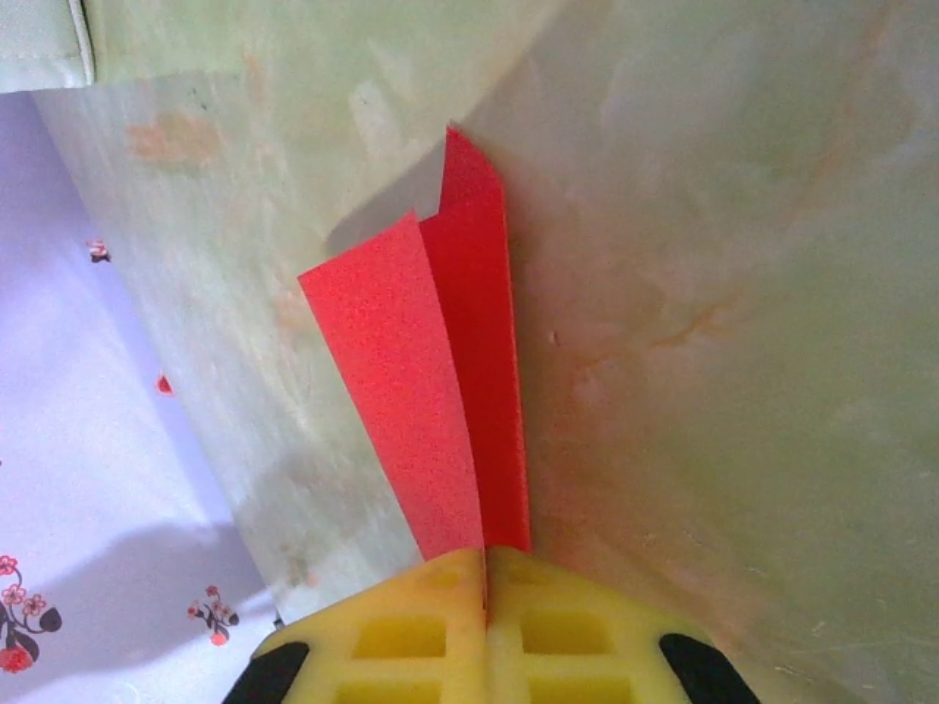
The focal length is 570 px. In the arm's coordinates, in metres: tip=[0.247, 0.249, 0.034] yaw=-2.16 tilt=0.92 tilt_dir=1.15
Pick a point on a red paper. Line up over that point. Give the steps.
Red paper: pixel (413, 307)
Going straight down, the gripper lands at: (580, 509)
Offset right in the image ≈ -0.040 m
Offset up in the image ≈ 0.029 m
Image right, in the arm's axes = (cos(yaw), sin(yaw)) = (cos(-2.16), sin(-2.16)) = (-0.556, -0.831)
Image up, in the arm's axes = (-sin(yaw), cos(yaw)) = (0.831, -0.556)
Move = offset right × image right + offset up × image up = -0.040 × (-0.556, -0.831) + 0.029 × (0.831, -0.556) = (0.046, 0.017) m
New position = tip + move = (0.247, 0.249) + (0.046, 0.017) = (0.293, 0.266) m
Length of the move = √(0.046² + 0.017²) = 0.049 m
Lined up already (within 0.02 m)? 0.049 ≥ 0.02, so no
